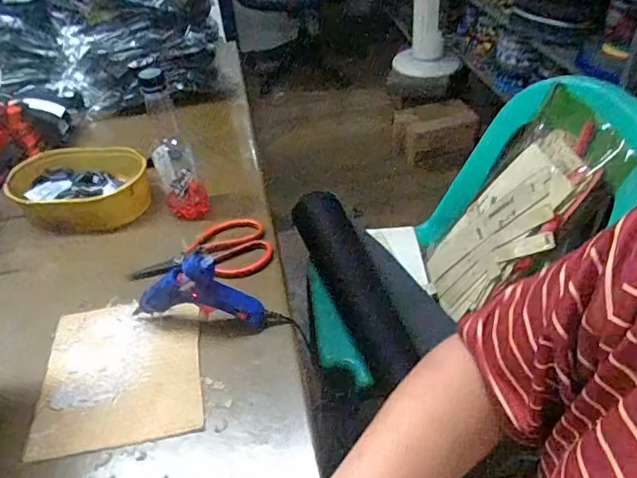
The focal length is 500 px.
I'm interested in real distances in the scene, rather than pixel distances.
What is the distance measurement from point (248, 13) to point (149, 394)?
8.449 ft

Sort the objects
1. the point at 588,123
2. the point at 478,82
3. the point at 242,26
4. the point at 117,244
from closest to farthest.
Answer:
the point at 117,244 → the point at 588,123 → the point at 478,82 → the point at 242,26

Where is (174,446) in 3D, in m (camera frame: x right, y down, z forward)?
(-0.131, 0.188, 0.451)

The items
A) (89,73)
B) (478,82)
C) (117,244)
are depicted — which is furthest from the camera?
(478,82)

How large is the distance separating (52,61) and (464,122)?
4.854 ft

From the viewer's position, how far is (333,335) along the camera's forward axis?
83.2 cm

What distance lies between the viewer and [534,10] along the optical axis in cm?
153.7

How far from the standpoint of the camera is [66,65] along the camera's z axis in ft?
2.755

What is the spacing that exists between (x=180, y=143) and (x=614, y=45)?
3.405ft

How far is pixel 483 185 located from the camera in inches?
36.61

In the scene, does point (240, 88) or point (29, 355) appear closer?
point (29, 355)

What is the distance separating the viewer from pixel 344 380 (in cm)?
78.4

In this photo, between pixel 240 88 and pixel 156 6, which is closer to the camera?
pixel 156 6

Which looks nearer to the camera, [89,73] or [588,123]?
[588,123]

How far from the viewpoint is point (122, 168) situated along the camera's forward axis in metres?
0.755

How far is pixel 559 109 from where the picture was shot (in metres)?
0.809

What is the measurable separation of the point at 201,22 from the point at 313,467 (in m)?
0.768

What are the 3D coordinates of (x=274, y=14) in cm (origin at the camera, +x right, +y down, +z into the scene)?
(-23.9, -121.8, 270.0)

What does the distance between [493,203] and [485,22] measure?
1216 mm

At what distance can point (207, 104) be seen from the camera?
95.2 centimetres

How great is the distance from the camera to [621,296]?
253 millimetres

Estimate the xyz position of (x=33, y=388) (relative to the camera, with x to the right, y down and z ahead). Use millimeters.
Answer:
(-286, 150, 500)

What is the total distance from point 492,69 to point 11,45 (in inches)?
58.52
